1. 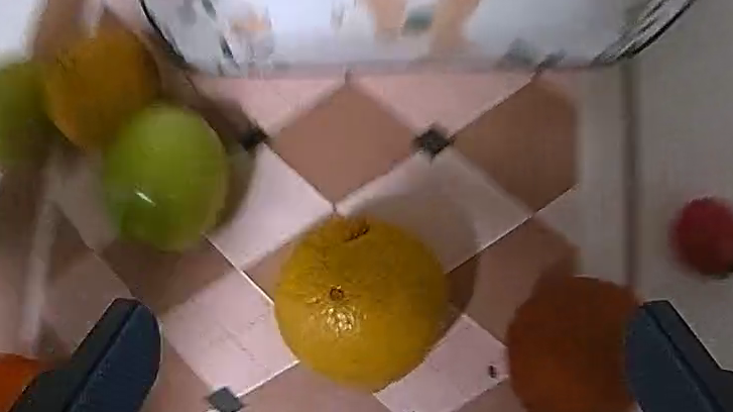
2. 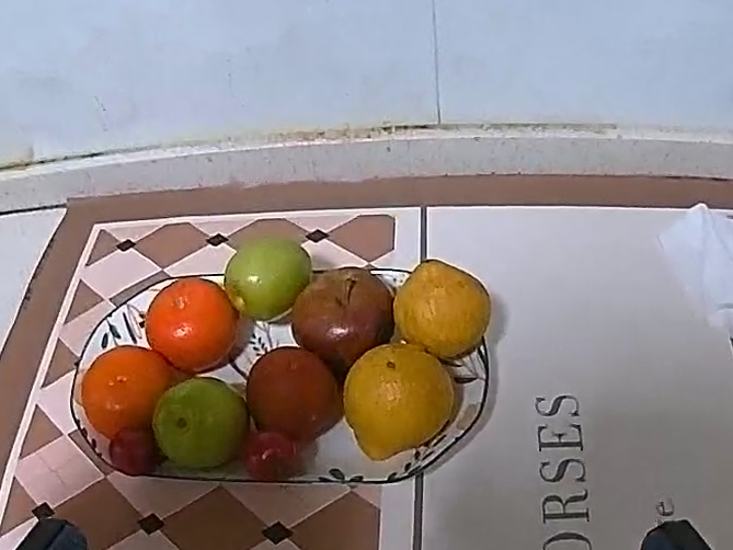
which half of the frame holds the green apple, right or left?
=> Left.
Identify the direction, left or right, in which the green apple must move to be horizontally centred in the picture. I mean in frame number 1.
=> Right.
